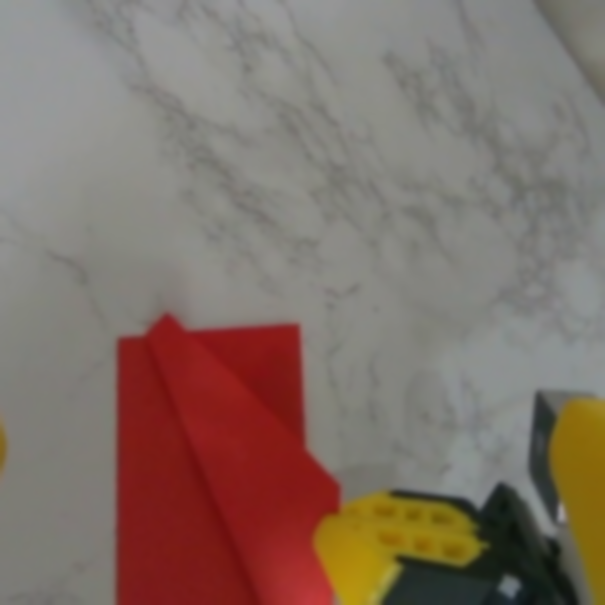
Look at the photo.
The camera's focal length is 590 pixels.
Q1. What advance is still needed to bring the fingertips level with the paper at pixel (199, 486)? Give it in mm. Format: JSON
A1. {"estimate_mm": 92}

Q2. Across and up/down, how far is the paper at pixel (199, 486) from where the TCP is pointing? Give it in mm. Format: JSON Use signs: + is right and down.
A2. {"right_mm": -33, "down_mm": 134}

